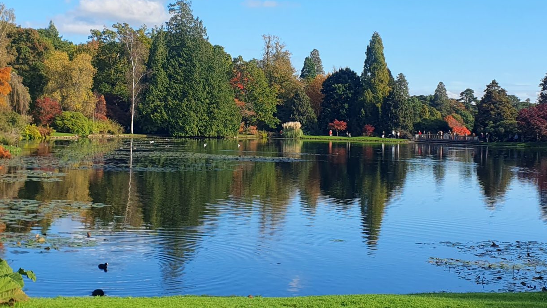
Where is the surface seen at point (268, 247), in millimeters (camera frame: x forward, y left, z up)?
(13267, 95, -1750)

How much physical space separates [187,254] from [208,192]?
911 cm

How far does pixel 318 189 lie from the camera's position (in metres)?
23.8

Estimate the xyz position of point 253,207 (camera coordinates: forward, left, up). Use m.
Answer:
(18.48, 0.53, -1.40)

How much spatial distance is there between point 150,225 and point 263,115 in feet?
212

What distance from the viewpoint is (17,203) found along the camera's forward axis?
17127 mm

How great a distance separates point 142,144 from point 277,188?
2894 cm

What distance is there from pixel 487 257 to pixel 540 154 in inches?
1650

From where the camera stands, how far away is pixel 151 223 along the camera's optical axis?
15235mm

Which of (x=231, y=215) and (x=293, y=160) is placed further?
(x=293, y=160)

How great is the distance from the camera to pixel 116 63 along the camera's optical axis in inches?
2765

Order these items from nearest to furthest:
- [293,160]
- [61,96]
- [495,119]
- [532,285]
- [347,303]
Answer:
[347,303]
[532,285]
[293,160]
[61,96]
[495,119]

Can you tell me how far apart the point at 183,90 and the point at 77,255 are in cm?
5566

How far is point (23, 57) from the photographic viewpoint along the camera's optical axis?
58.1 m

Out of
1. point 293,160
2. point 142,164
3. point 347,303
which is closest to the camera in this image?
point 347,303

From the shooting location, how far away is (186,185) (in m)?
23.0

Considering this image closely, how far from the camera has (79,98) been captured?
57401mm

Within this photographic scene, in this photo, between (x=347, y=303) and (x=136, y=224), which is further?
(x=136, y=224)

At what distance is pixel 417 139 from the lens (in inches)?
3149

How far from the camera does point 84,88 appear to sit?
57.9m

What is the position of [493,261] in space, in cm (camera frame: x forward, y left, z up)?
(1281, -398, -192)

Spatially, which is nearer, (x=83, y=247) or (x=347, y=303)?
(x=347, y=303)

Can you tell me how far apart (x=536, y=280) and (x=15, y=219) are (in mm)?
10206
